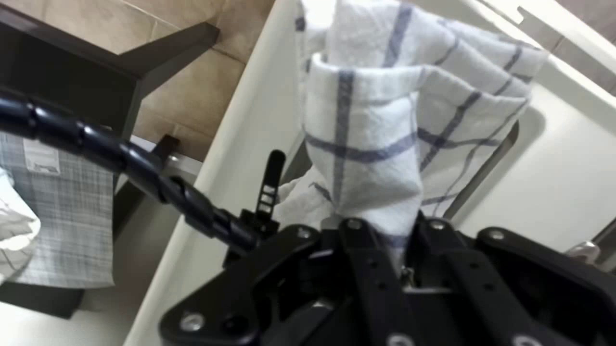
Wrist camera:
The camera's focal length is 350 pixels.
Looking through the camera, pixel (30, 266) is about 59.1 cm away.
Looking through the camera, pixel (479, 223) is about 42.0 cm away.
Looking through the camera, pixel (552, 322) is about 10.4 cm away.
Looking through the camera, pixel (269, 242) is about 11.6 cm away.
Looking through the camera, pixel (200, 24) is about 109.4 cm away.
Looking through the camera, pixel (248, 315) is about 8.6 cm away.
